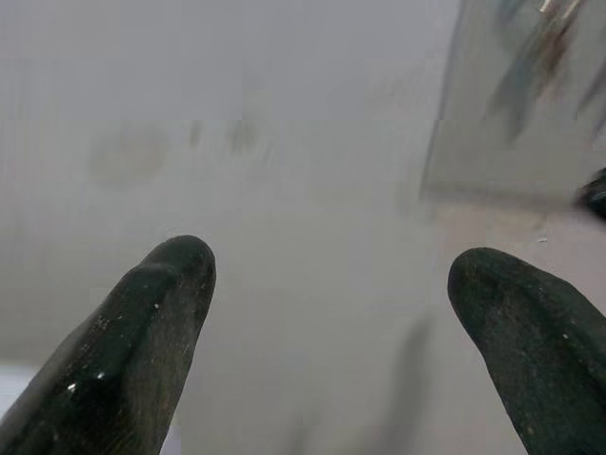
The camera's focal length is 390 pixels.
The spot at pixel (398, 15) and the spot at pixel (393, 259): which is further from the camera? It's the spot at pixel (393, 259).
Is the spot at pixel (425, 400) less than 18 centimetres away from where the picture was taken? Nope
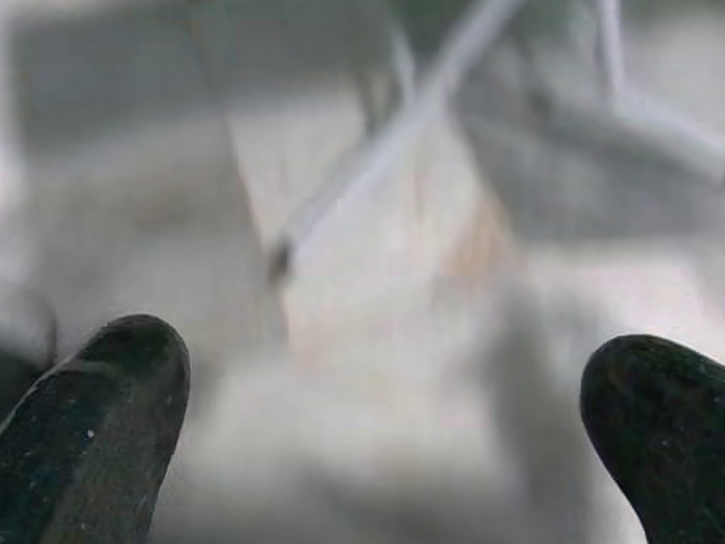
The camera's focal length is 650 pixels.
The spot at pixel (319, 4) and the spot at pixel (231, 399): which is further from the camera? It's the spot at pixel (319, 4).
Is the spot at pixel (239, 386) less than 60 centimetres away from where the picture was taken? Nope
